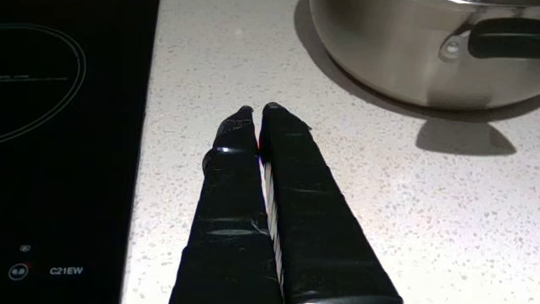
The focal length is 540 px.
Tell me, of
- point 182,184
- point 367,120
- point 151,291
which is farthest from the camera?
point 367,120

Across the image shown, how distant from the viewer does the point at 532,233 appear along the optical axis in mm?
385

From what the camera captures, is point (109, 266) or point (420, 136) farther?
point (420, 136)

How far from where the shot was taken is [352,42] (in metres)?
0.452

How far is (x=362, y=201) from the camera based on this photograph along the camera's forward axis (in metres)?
0.397

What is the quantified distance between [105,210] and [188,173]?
6.8 centimetres

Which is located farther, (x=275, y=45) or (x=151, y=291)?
(x=275, y=45)

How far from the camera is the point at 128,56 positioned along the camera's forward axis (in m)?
0.511

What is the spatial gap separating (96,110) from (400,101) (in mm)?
258

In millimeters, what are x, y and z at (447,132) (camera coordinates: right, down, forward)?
(143, -15, 453)

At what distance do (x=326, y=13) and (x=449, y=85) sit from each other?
0.117 m

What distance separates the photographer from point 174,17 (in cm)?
56.5

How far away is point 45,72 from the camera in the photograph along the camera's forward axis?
0.488 m

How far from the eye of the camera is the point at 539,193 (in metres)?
0.411

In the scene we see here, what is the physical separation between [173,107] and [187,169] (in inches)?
2.99

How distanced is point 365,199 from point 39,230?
0.761ft

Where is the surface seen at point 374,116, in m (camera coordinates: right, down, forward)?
(0.087, -0.029, 0.464)

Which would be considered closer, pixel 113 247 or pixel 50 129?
pixel 113 247

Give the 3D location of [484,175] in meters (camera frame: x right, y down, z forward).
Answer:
(0.160, 0.018, 0.421)

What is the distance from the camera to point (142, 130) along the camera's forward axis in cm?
44.1

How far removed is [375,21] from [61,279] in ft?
0.959

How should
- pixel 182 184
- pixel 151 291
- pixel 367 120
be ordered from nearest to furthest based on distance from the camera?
pixel 151 291 → pixel 182 184 → pixel 367 120

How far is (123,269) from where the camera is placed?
0.348 m
